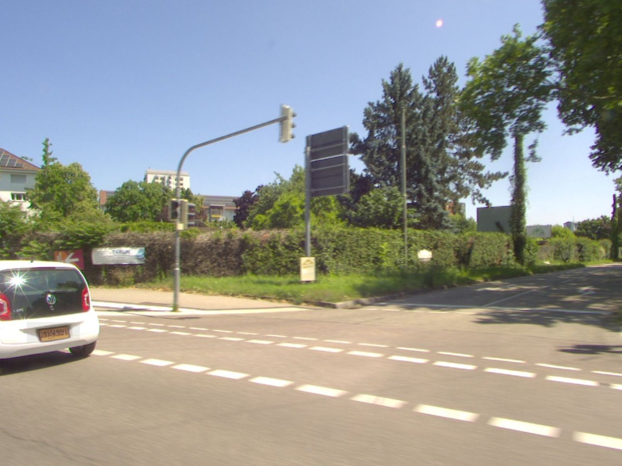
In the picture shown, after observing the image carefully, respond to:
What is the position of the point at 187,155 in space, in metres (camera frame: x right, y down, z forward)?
(-3.58, -2.14, 13.48)

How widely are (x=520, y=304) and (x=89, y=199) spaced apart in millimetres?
66106

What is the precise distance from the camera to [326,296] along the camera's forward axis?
1505 cm

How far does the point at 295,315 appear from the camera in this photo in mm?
12651

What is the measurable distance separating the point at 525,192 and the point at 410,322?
3412cm

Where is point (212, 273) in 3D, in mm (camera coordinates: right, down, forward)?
(-4328, 1711, 20213)

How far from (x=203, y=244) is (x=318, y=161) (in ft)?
21.0

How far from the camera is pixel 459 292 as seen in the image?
741 inches

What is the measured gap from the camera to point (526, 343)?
8.05 metres

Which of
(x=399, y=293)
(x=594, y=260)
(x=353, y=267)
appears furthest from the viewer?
(x=594, y=260)

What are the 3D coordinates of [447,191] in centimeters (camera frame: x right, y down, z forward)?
(1094, -314, 3701)

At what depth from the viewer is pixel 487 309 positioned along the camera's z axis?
42.9 ft

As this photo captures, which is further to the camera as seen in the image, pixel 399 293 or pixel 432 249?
pixel 432 249

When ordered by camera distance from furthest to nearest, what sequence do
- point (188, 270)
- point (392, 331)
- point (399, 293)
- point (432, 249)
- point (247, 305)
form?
point (432, 249), point (188, 270), point (399, 293), point (247, 305), point (392, 331)

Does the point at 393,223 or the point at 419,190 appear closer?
the point at 393,223

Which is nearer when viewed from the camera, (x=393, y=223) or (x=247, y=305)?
(x=247, y=305)

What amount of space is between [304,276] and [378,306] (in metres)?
3.82

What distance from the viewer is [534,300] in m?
15.2

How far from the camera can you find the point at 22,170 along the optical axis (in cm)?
7027

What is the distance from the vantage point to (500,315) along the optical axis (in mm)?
11729

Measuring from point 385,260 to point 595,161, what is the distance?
27114mm

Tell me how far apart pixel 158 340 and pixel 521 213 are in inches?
1498

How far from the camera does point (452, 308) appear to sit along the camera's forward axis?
536 inches
